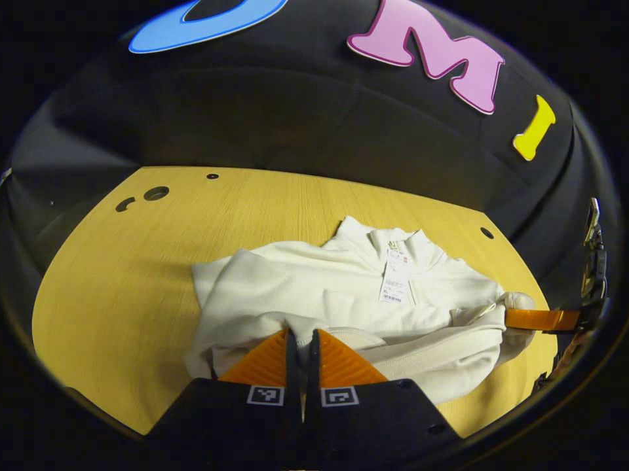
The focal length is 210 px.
<question>What's the camera's distance to pixel <421, 161> in cm?</question>
<answer>Around 41 cm.</answer>
<question>I want to know how far pixel <316, 188> is from pixel <324, 267>. I need it in cm.</question>
<answer>Around 24 cm.</answer>
<question>Pixel <135, 303> to pixel <335, 161>, how far in cm?</question>
<answer>Around 44 cm.</answer>
<question>Based on this photo, what's the distance between pixel <213, 331> and pixel <421, 161> in cm?</question>
<answer>Around 51 cm.</answer>
<question>Estimate the distance between the camera and pixel <324, 267>. I need it in cm.</question>
<answer>Around 26 cm.</answer>
<question>For my depth test, please say which of pixel <316, 188> and pixel <213, 331> is the farther object.</question>
<answer>Pixel <316, 188>.</answer>
<question>Work out which of pixel <135, 303> and pixel <335, 161> is closer to the camera.</question>
<answer>Pixel <135, 303>.</answer>
